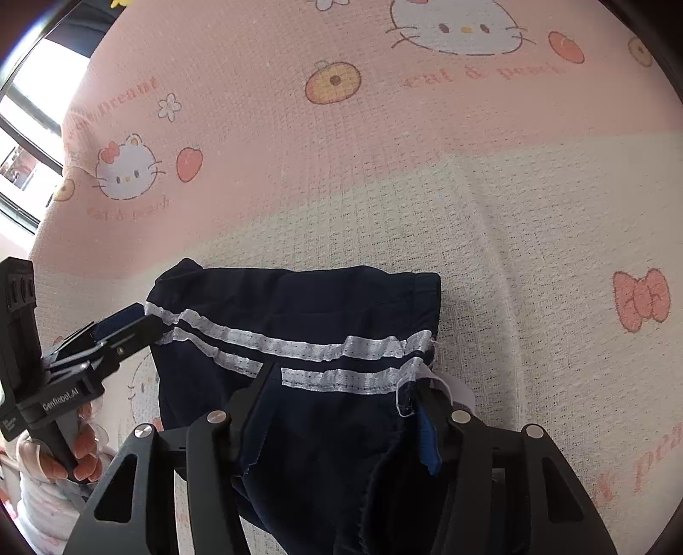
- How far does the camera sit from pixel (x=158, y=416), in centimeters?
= 16.4
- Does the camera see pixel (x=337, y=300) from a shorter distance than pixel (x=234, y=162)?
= Yes
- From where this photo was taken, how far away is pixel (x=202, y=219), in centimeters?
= 24.8
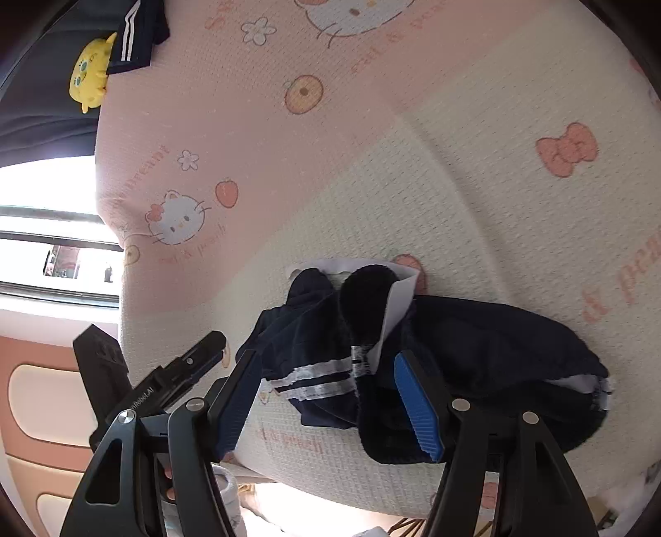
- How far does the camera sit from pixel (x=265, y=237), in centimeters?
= 38.0
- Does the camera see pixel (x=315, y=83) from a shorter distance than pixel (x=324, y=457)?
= No
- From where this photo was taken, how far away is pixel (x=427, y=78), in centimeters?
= 19.2
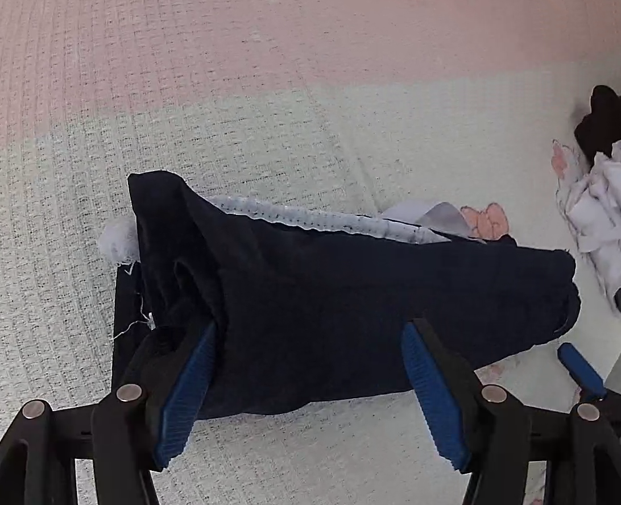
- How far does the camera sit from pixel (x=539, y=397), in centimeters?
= 24.7
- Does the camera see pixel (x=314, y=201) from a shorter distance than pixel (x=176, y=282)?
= No
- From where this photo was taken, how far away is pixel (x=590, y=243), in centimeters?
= 30.2
